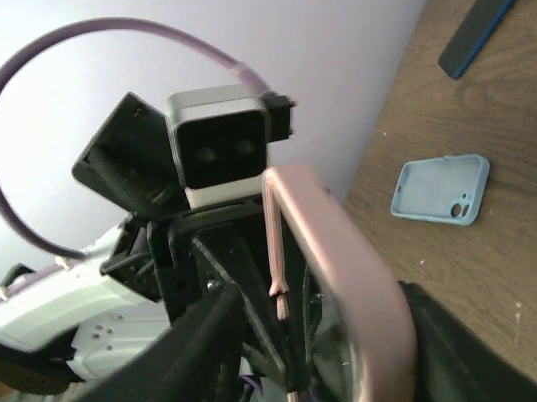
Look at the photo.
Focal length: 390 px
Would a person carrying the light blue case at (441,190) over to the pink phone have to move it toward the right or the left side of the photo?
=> left
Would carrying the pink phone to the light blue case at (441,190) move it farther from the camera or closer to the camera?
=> farther
